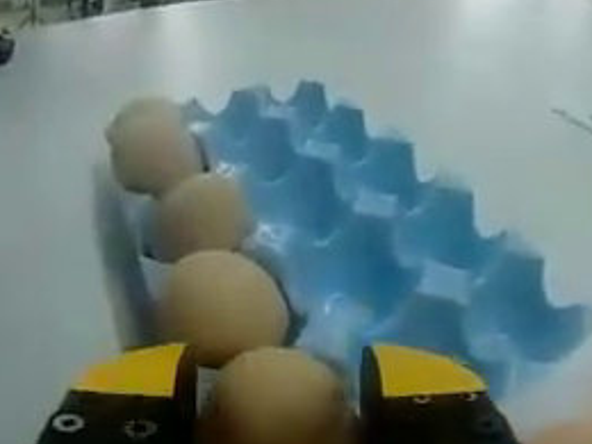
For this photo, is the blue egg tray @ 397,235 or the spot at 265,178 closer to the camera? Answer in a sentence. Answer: Between the blue egg tray @ 397,235 and the spot at 265,178, the lens is nearest to the blue egg tray @ 397,235.
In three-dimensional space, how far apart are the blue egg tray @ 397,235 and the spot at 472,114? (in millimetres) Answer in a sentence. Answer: The straight-line distance between the blue egg tray @ 397,235 and the spot at 472,114 is 204 mm.
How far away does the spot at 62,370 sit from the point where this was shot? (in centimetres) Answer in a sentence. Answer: The camera sees the spot at 62,370 at a depth of 17.5 cm.
